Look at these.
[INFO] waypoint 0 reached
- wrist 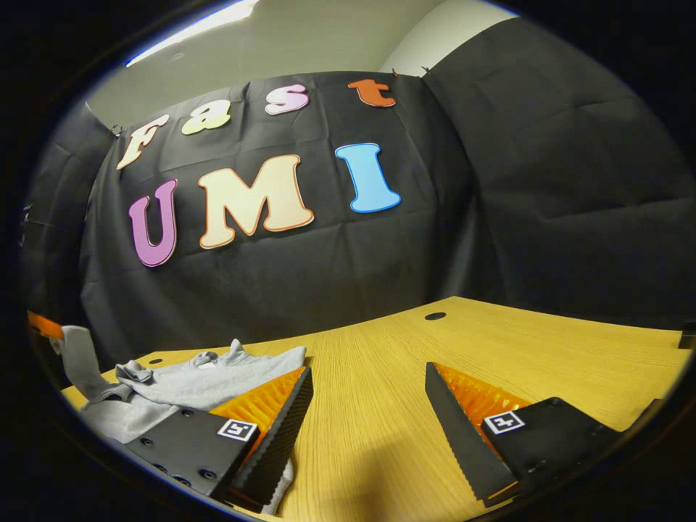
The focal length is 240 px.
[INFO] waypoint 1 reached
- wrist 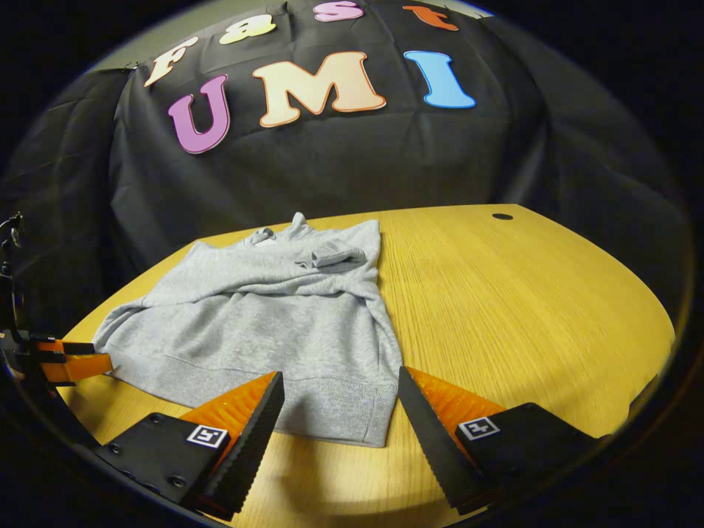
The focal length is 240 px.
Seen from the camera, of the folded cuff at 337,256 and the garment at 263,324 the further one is the folded cuff.
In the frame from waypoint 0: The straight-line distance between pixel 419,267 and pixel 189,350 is 34 inches.
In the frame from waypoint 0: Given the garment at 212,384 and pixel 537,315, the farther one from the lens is pixel 537,315.
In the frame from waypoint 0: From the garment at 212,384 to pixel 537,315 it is 26 inches.
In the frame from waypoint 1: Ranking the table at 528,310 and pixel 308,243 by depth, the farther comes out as pixel 308,243.
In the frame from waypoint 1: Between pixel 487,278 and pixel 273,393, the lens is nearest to pixel 273,393.
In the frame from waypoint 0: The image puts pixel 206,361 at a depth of 17 inches.
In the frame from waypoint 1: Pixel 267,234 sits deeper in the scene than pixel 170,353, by 15 inches.
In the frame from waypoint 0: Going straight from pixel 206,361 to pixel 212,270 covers 13 inches.
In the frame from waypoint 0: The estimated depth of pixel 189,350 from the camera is 24 inches.
